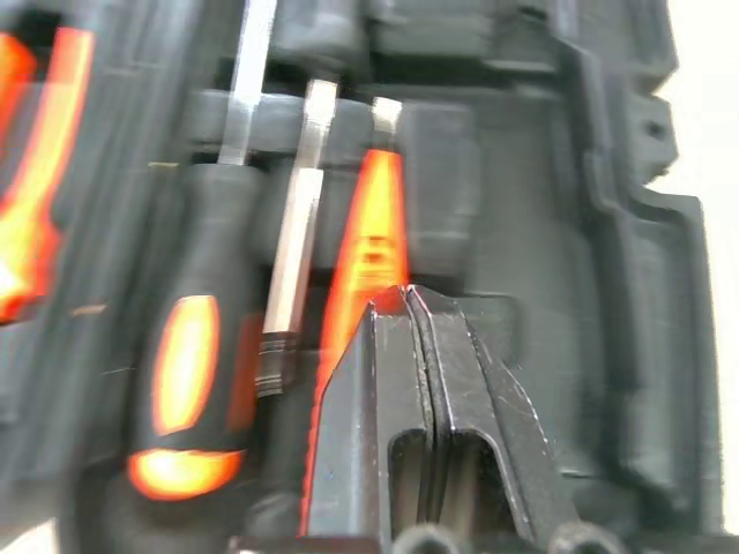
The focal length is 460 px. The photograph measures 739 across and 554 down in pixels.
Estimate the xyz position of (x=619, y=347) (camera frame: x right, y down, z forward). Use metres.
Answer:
(0.061, 0.016, 0.112)

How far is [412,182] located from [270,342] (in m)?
0.055

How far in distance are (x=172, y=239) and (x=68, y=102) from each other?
51 millimetres

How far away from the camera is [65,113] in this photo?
0.126 m

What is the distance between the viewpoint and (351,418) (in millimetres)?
62

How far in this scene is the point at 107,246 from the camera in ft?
0.376

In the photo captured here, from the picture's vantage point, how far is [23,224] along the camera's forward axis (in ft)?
0.390

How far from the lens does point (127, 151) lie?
12.2 centimetres

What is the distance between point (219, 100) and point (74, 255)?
5.8 centimetres

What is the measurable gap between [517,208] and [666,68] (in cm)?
5.2

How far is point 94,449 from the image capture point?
10.5 centimetres

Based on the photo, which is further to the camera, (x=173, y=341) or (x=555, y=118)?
(x=555, y=118)

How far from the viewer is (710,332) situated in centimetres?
10.7

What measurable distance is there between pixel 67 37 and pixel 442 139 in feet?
0.378

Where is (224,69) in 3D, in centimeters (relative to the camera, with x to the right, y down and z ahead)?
(-4.4, -6.4, 13.7)

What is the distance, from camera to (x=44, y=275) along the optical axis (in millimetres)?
113

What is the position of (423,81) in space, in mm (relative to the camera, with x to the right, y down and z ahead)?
(17, -64, 146)

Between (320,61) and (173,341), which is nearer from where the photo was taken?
(173,341)

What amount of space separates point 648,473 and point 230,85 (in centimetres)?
14.8

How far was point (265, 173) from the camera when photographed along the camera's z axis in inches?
5.02
